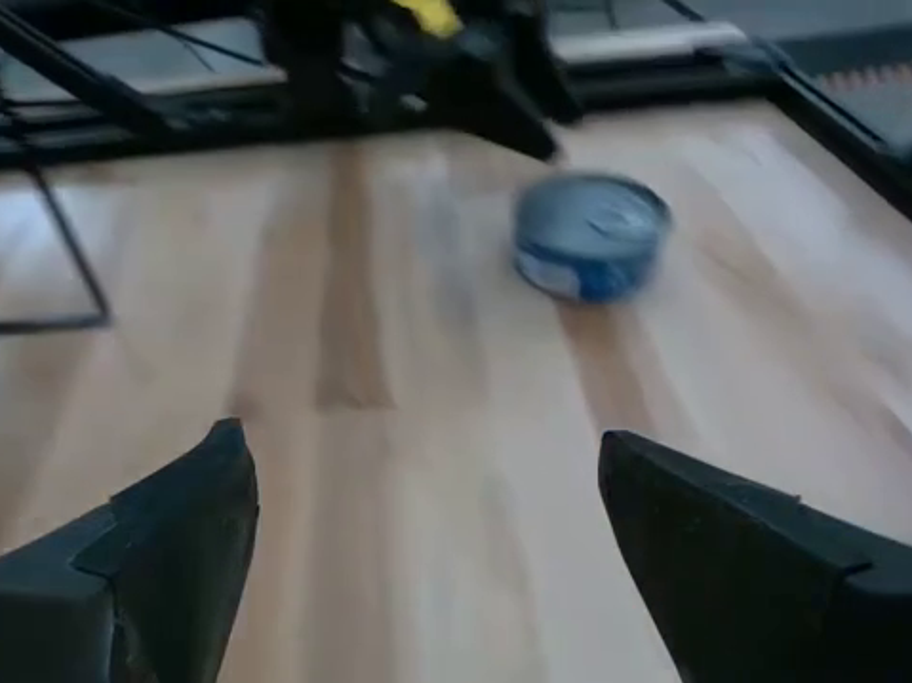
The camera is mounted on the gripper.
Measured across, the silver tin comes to 8.2 cm.
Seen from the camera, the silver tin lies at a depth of 33.7 cm.
